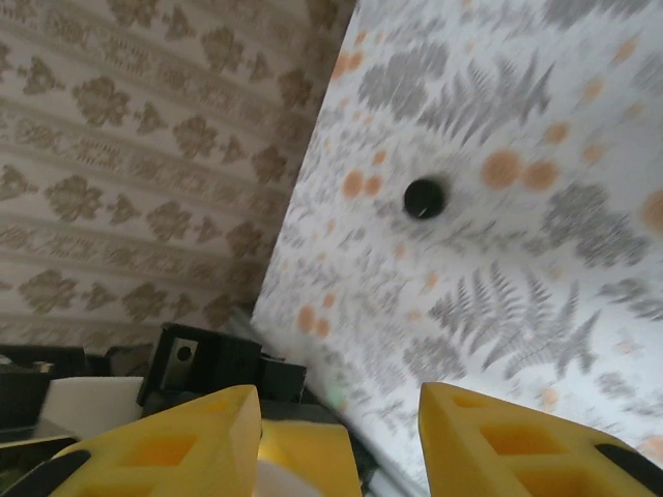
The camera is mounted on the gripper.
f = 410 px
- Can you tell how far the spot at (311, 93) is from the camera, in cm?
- Around 73.0cm
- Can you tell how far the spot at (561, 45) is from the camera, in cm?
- Around 37.2cm
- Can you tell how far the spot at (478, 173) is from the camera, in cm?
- Around 41.4cm
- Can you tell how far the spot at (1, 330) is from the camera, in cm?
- Around 56.2cm
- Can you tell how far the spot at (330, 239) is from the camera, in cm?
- Around 57.6cm
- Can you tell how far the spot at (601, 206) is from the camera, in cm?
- Around 32.1cm
